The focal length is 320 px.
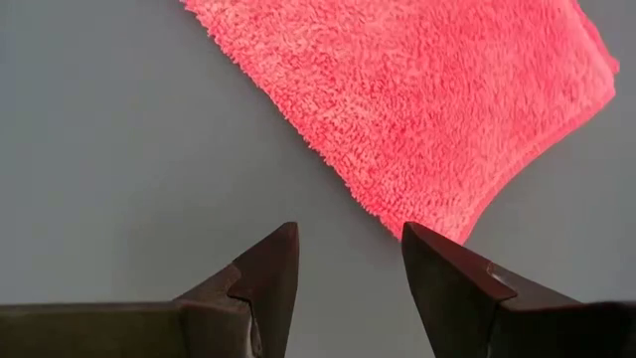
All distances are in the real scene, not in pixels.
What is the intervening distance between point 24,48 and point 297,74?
105 mm

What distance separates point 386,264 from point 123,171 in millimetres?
126

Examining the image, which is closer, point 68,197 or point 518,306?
point 518,306

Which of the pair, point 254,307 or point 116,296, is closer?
point 254,307

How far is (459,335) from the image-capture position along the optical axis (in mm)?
71

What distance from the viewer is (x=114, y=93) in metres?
0.130

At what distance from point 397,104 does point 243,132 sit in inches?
2.76

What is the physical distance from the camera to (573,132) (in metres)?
0.176

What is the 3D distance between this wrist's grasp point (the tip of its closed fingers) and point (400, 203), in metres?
0.048

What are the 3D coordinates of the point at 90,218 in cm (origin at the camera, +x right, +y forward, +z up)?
(-9.5, 13.1, -1.5)

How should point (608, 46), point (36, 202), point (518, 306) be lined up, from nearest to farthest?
1. point (518, 306)
2. point (36, 202)
3. point (608, 46)

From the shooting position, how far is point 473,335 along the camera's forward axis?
66 millimetres

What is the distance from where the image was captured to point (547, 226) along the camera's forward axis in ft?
0.584

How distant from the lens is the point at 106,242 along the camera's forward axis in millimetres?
133

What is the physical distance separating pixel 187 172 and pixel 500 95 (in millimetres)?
148

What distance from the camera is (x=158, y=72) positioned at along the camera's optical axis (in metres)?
0.133

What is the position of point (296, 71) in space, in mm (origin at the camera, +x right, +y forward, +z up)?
(-10, 138, 48)

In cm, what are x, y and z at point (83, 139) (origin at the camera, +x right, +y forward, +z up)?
(-9.6, 12.9, 1.7)

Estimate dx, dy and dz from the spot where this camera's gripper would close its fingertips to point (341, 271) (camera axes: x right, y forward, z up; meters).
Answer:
(0.000, 0.046, -0.024)

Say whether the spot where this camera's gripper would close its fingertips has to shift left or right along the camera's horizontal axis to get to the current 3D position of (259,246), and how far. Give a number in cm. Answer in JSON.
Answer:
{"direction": "left", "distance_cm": 2.7}

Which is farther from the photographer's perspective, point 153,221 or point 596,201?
point 596,201

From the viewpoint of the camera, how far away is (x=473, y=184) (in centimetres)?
15.2

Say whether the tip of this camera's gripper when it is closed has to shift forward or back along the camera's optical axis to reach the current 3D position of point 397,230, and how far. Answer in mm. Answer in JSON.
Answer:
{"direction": "forward", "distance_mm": 39}

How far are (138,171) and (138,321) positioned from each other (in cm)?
11.5

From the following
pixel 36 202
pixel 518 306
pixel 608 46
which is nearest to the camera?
pixel 518 306

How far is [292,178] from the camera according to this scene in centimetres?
14.8

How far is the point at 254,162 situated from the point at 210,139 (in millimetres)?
21
